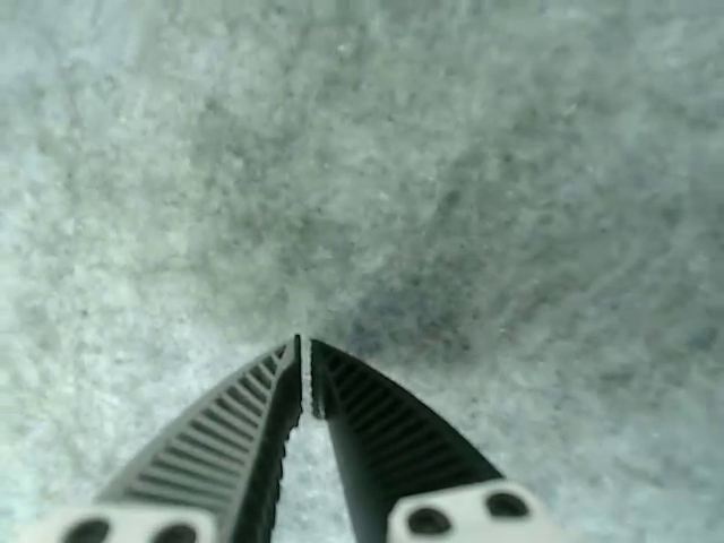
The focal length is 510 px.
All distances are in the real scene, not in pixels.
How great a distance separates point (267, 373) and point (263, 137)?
0.052 m

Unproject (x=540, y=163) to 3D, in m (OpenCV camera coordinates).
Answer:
(0.037, -0.022, 0.104)

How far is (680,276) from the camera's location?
0.340 feet

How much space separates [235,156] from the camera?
4.63 inches

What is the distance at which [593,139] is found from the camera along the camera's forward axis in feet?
0.332

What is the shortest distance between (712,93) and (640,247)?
31mm

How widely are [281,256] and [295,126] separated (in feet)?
0.099

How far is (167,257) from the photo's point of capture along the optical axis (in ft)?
0.420

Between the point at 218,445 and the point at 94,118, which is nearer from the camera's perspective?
the point at 218,445

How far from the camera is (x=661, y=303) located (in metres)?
0.106

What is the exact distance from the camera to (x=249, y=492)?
8.0cm

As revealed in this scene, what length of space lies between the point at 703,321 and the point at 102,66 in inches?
5.64

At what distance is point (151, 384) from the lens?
0.139 m

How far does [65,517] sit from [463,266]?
0.084 m

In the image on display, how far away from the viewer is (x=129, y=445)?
0.146m

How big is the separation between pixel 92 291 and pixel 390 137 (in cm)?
8.8

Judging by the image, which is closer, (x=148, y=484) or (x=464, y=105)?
(x=148, y=484)

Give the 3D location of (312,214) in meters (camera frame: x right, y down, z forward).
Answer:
(-0.011, -0.013, 0.117)

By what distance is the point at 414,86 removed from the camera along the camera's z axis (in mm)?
106

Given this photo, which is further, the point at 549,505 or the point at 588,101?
the point at 549,505

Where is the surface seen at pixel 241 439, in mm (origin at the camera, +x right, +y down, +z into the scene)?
(-21, 30, 90)
